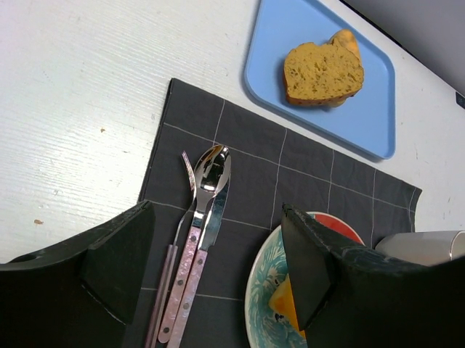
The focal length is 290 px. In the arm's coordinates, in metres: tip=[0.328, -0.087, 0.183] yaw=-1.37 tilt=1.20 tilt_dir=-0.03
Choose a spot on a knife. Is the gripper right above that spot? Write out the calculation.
Knife: pixel (215, 214)
Going straight down, the gripper lands at: (142, 228)
Offset right in the picture ≈ 0.079 m
Offset up in the picture ≈ 0.019 m
Picture right, in the arm's axes = (cos(yaw), sin(yaw)) = (cos(-1.37), sin(-1.37)) = (0.199, -0.980)
Picture up, in the arm's axes = (-sin(yaw), cos(yaw)) = (0.980, 0.199)
Move = offset right * picture right + offset up * picture up = 0.079 * (0.199, -0.980) + 0.019 * (0.980, 0.199) = (0.034, -0.074) m
New position = tip + move = (0.328, -0.087) + (0.034, -0.074) = (0.362, -0.161) m
Distance to move = sqrt(0.034^2 + (-0.074)^2) = 0.081 m
Lined up (within 0.02 m)? 0.081 >= 0.02, so no
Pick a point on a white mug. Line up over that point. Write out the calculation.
White mug: pixel (422, 248)
Going straight down, the gripper lands at: (142, 228)
Offset right in the picture ≈ 0.349 m
Offset up in the picture ≈ -0.020 m
Picture right, in the arm's axes = (cos(yaw), sin(yaw)) = (cos(-1.37), sin(-1.37)) = (0.199, -0.980)
Picture up, in the arm's axes = (-sin(yaw), cos(yaw)) = (0.980, 0.199)
Move = offset right * picture right + offset up * picture up = 0.349 * (0.199, -0.980) + (-0.020) * (0.980, 0.199) = (0.050, -0.346) m
New position = tip + move = (0.328, -0.087) + (0.050, -0.346) = (0.378, -0.433) m
Distance to move = sqrt(0.050^2 + (-0.346)^2) = 0.350 m
Lined up before the move (within 0.02 m)? 0.350 >= 0.02, so no
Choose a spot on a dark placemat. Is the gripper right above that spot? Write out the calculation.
Dark placemat: pixel (280, 166)
Going straight down, the gripper lands at: (142, 228)
Offset right in the picture ≈ 0.175 m
Offset up in the picture ≈ 0.088 m
Picture right, in the arm's axes = (cos(yaw), sin(yaw)) = (cos(-1.37), sin(-1.37)) = (0.199, -0.980)
Picture up, in the arm's axes = (-sin(yaw), cos(yaw)) = (0.980, 0.199)
Move = offset right * picture right + offset up * picture up = 0.175 * (0.199, -0.980) + 0.088 * (0.980, 0.199) = (0.121, -0.154) m
New position = tip + move = (0.328, -0.087) + (0.121, -0.154) = (0.449, -0.241) m
Distance to move = sqrt(0.121^2 + (-0.154)^2) = 0.196 m
Lined up (within 0.02 m)? 0.196 >= 0.02, so no
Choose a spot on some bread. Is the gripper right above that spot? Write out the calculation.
Bread: pixel (323, 75)
Going straight down, the gripper lands at: (142, 228)
Offset right in the picture ≈ 0.220 m
Offset up in the picture ≈ 0.214 m
Picture right, in the arm's axes = (cos(yaw), sin(yaw)) = (cos(-1.37), sin(-1.37)) = (0.199, -0.980)
Picture up, in the arm's axes = (-sin(yaw), cos(yaw)) = (0.980, 0.199)
Move = offset right * picture right + offset up * picture up = 0.220 * (0.199, -0.980) + 0.214 * (0.980, 0.199) = (0.254, -0.173) m
New position = tip + move = (0.328, -0.087) + (0.254, -0.173) = (0.582, -0.260) m
Distance to move = sqrt(0.254^2 + (-0.173)^2) = 0.307 m
Lined up (within 0.02 m)? 0.307 >= 0.02, so no
